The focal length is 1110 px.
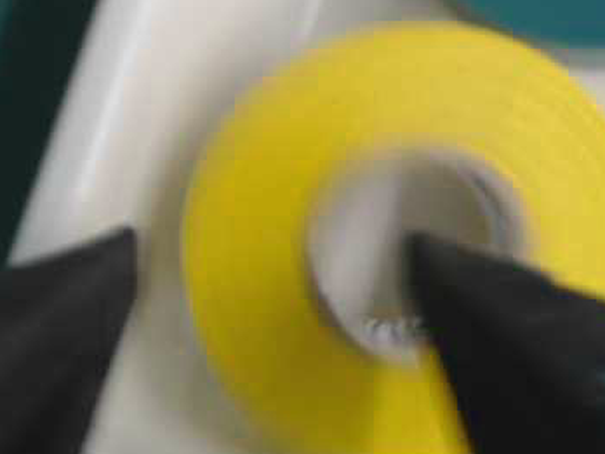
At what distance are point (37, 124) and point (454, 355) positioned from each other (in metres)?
0.101

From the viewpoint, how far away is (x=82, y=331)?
0.141 m

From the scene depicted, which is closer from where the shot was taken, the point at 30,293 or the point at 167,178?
the point at 30,293

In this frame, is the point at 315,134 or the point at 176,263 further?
the point at 176,263

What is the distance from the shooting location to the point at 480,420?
14.0 cm

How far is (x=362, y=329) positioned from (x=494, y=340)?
5.3 cm

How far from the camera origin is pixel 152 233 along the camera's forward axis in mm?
193

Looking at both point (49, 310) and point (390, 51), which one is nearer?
point (49, 310)

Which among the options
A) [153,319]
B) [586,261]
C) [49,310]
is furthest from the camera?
[153,319]

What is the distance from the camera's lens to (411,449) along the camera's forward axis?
0.174 metres

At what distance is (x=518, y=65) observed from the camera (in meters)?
0.176

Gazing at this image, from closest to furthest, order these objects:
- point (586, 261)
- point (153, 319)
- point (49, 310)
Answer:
point (49, 310) < point (586, 261) < point (153, 319)

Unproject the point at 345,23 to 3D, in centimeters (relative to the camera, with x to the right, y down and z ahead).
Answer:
(0.8, -3.8, 20.6)

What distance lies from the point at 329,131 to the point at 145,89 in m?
0.031

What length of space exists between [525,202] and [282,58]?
58 millimetres

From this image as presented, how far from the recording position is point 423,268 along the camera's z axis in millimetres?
163

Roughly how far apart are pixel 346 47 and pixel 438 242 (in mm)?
37

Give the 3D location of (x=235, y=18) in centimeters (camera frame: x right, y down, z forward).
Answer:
(-1.2, -3.7, 19.6)

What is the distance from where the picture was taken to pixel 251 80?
205mm

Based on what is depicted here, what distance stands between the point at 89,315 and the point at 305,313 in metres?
0.045

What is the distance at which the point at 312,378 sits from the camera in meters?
0.178

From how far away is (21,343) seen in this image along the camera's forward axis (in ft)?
0.388

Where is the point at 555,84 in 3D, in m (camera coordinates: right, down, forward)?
(0.040, -0.022, 0.175)
